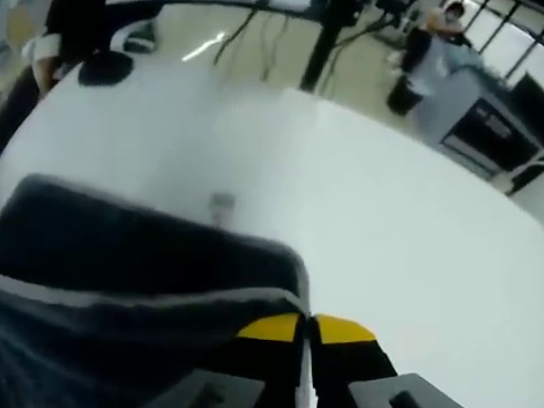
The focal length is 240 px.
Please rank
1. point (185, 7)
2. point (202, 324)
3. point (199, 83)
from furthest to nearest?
point (185, 7), point (199, 83), point (202, 324)

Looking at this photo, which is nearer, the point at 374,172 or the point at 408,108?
the point at 374,172

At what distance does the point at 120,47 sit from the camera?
482 mm

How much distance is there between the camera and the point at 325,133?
0.28 metres

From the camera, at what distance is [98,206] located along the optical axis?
17.2 cm

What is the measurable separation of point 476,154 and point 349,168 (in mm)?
2018

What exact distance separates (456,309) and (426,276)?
6.4 cm

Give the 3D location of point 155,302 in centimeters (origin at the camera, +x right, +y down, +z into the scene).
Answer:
(-8.0, 6.5, 14.3)

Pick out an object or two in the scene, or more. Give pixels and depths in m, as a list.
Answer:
- white counter (402, 227): 0.243 m
- towel (136, 273): 0.156 m

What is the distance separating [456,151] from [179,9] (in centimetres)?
307.2

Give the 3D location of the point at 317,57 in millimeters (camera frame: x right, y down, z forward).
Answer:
(80, -288, 411)

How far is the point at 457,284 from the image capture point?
0.22 m

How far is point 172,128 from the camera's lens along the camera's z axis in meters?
0.24

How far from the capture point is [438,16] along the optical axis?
1.51 metres

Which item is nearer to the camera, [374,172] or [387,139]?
[374,172]

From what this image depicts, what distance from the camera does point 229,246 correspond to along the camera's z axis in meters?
0.17

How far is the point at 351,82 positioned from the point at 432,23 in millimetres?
1261

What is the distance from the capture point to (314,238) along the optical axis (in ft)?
0.70
